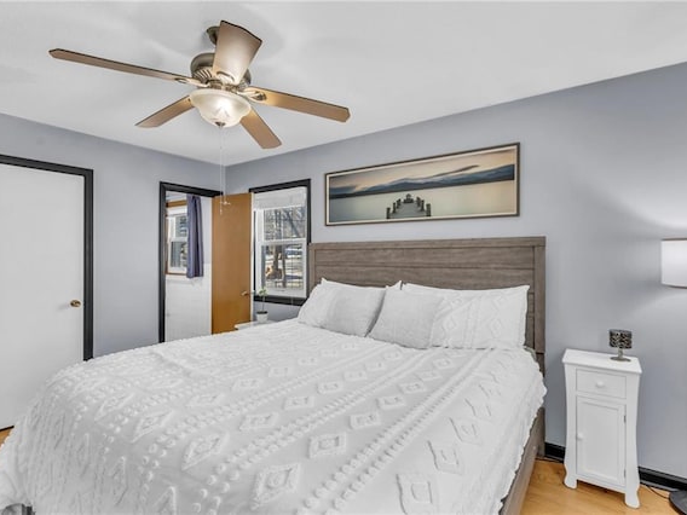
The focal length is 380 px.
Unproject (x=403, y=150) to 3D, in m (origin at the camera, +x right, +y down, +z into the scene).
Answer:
(0.53, -0.94, 3.34)

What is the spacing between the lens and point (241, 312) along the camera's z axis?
4.40 m

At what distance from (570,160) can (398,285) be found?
1.50 meters

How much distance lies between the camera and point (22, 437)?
1.89 meters

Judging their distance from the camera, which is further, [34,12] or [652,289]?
[652,289]

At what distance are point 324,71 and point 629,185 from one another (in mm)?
2027

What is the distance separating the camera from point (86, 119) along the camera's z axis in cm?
319

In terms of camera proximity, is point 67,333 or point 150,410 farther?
point 67,333

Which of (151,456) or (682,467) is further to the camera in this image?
(682,467)

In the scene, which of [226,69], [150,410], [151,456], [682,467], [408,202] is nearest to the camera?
[151,456]

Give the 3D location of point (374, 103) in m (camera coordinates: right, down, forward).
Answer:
(0.23, -1.14, 2.83)

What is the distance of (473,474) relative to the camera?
117 cm

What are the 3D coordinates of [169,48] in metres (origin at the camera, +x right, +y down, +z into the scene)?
(-0.93, -1.12, 2.09)

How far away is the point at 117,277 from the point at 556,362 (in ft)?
12.7

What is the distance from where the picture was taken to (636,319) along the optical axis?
7.57ft

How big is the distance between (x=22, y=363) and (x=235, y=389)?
2.76 m

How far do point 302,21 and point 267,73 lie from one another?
55 centimetres

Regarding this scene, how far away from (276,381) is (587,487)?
6.59ft

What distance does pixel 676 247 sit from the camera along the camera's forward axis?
197 cm

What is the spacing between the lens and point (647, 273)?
228 cm

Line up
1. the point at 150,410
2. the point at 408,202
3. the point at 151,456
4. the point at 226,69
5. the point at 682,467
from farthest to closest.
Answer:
the point at 408,202, the point at 682,467, the point at 226,69, the point at 150,410, the point at 151,456

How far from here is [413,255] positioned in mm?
3191

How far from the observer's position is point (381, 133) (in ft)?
11.4
